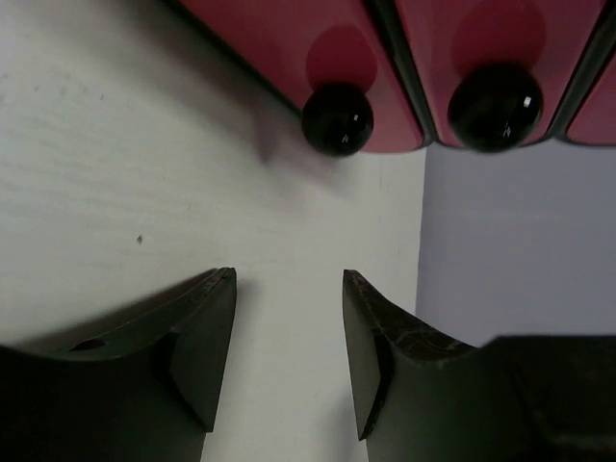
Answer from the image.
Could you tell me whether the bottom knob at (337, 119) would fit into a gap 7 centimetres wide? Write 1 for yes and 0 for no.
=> 1
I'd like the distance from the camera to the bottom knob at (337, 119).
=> 5.8 inches.
